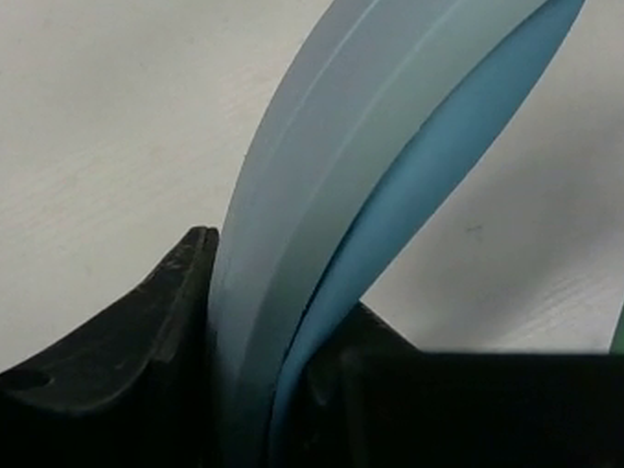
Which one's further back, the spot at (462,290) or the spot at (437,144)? the spot at (462,290)
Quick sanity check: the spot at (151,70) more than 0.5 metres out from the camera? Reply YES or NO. NO
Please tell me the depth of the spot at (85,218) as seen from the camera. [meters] approx. 0.351 metres
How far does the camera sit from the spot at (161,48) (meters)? approx. 0.350 metres
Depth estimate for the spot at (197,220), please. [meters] approx. 0.353 metres
